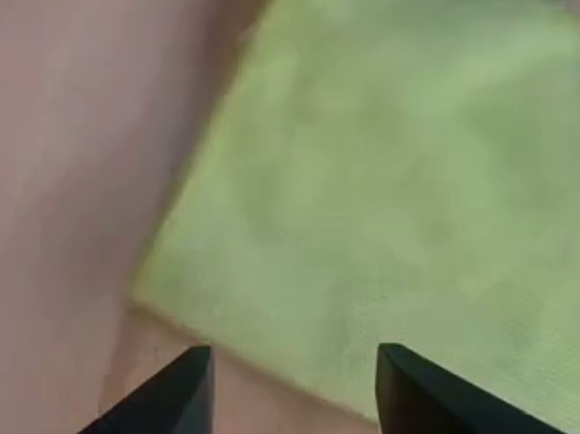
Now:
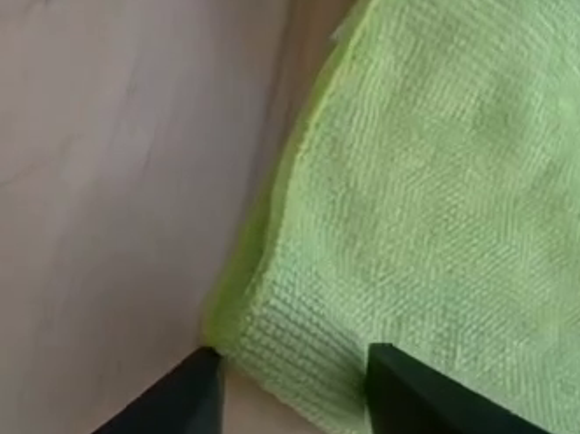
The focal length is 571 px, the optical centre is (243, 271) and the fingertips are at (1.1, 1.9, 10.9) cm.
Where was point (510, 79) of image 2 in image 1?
[387, 82]
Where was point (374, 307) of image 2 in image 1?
[276, 262]
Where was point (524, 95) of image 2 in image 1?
[399, 96]
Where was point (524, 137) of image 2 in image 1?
[402, 129]
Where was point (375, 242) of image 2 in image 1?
[278, 207]
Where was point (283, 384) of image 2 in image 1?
[198, 320]
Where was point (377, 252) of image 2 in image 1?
[280, 219]
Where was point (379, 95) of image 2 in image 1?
[282, 87]
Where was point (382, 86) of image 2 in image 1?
[285, 80]
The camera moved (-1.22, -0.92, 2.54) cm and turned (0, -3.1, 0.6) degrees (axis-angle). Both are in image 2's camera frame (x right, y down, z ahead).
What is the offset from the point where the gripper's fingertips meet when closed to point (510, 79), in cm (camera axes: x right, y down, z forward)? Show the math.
Same point in image 1: (387, 82)
Lens distortion: small
Without the rotation = (387, 82) rotated by (0, 3.1, -0.6) degrees = (418, 77)
Parallax in x = 418 - 510 = -92 px
Pixels from centre = 418 - 243 = 175 px
Depth = (focal length · move right - pixels from centre · move ahead) / parallax = (571 · (-1.22) - 175 · 2.54) / (-92) = (-696.62 - 444.5) / (-92) = -1141.12 / (-92) = 12.4 cm
Right of the camera = (x - centre x) · depth / focal length = (510 - 243) · 12.4 / 571 = 5.8 cm
Down from the camera = (y - centre y) · depth / focal length = (79 - 271) · 12.4 / 571 = -4.2 cm
Offset = (right, down, depth) - fingertips = (5.8, -4.2, 12.4) - (1.1, 1.9, 10.9) = (4.7, -6.1, 1.5) cm
Between the fingers? no
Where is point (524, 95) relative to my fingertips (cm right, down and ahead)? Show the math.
Same point in image 1: (399, 96)
Lens distortion: small
Without the rotation = (399, 96) rotated by (0, 3.1, -0.6) degrees = (431, 91)
Parallax in x = 431 - 524 = -93 px
Pixels from centre = 431 - 243 = 188 px
Depth = (focal length · move right - pixels from centre · move ahead) / parallax = (571 · (-1.22) - 188 · 2.54) / (-93) = (-696.62 - 477.52) / (-93) = -1174.14 / (-93) = 12.6 cm
Right of the camera = (x - centre x) · depth / focal length = (524 - 243) · 12.6 / 571 = 6.2 cm
Down from the camera = (y - centre y) · depth / focal length = (95 - 271) · 12.6 / 571 = -3.9 cm
Offset = (right, down, depth) - fingertips = (6.2, -3.9, 12.6) - (1.1, 1.9, 10.9) = (5.1, -5.8, 1.7) cm
Between the fingers? no
